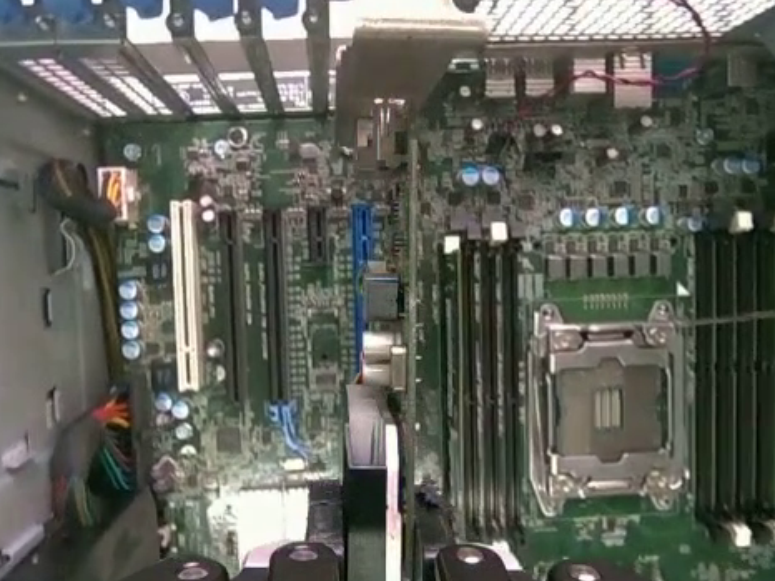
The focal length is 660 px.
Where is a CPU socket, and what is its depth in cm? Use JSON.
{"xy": [606, 417], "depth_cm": 31.5}
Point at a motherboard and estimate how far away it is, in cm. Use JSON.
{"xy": [581, 247], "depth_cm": 31.2}
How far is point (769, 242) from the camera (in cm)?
30.8
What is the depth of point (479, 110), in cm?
30.6
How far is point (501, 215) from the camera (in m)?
0.31
